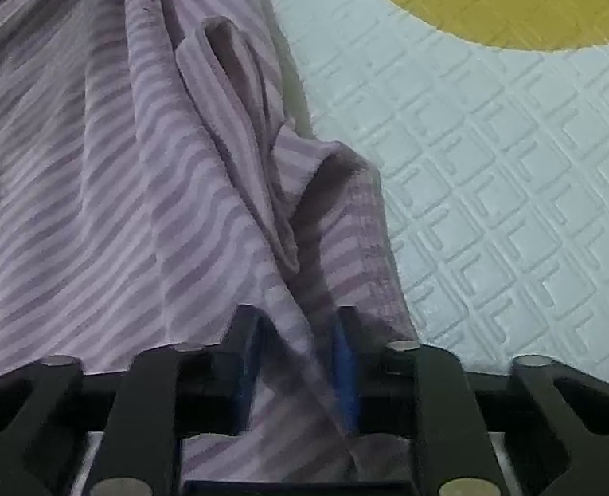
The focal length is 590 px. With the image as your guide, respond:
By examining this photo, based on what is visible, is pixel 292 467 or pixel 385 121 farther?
pixel 385 121

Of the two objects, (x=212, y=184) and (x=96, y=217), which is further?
(x=96, y=217)

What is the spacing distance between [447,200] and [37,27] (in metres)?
0.213

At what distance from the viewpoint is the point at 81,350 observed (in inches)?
7.41

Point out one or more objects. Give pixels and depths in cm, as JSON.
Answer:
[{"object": "lilac-and-white striped garment", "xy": [48, 170], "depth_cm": 23.0}]

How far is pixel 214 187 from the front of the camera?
0.170 m

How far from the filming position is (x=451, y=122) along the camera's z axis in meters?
0.184

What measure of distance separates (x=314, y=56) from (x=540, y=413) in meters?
0.167

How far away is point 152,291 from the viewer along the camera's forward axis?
7.08 inches

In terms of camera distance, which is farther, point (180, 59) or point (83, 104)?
point (83, 104)

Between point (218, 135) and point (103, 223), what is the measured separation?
64mm

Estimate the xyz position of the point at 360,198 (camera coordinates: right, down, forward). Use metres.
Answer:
(0.017, -0.015, 0.180)

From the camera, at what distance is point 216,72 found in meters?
0.181

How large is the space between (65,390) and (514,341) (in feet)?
0.416

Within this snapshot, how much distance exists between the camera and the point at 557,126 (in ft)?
0.557

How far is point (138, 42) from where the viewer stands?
0.706 ft

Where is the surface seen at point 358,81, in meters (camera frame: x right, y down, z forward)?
(0.019, -0.058, 0.200)

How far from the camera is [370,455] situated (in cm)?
14.7
